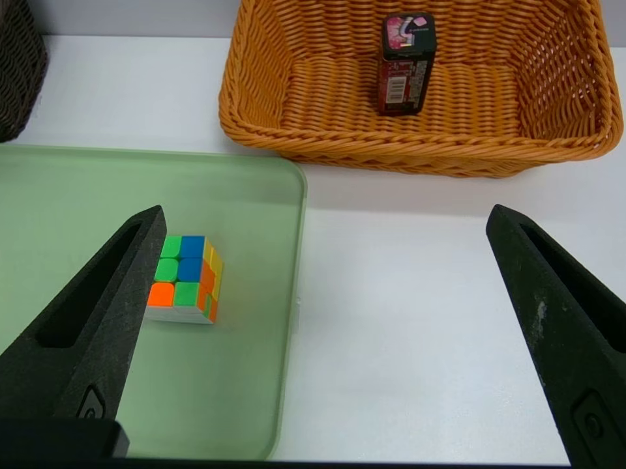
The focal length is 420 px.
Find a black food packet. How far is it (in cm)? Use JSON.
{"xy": [406, 64], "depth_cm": 34.2}
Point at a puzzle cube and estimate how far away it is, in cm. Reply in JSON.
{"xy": [186, 277], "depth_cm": 31.0}
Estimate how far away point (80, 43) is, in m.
0.51
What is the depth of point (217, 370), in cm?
33.7
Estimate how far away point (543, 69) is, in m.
0.38
